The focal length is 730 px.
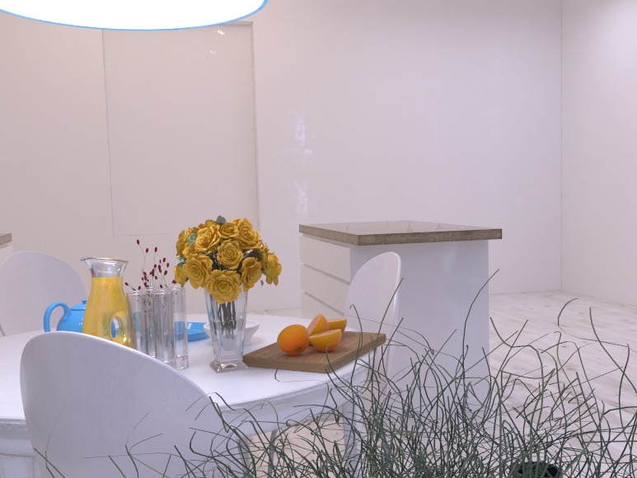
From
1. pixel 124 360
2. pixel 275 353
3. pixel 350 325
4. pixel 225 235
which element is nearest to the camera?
pixel 124 360

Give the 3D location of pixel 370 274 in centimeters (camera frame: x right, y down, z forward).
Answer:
(16, 11, 223)

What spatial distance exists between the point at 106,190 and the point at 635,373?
423cm

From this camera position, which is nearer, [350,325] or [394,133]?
[350,325]

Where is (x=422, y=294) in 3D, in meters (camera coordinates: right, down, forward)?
(0.46, 0.25, 3.23)

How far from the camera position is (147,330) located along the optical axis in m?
1.62

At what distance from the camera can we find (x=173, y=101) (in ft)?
20.6

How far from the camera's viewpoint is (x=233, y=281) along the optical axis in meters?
1.57

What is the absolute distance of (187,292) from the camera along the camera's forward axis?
20.5 feet

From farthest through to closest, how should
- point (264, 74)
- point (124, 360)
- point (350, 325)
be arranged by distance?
point (264, 74)
point (350, 325)
point (124, 360)

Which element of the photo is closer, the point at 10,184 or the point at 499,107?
the point at 10,184

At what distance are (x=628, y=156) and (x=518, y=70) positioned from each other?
1.40 meters

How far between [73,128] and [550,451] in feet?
15.2

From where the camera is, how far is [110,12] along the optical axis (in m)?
1.70

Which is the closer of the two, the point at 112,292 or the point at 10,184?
the point at 112,292

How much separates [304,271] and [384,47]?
320cm

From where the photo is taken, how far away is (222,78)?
6366 mm

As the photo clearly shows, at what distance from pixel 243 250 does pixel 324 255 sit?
1933mm

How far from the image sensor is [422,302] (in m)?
3.23

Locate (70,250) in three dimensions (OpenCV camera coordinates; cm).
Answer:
(-202, 10, 602)

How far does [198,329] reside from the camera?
2116 millimetres

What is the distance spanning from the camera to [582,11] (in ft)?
21.7

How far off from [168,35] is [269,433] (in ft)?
13.7
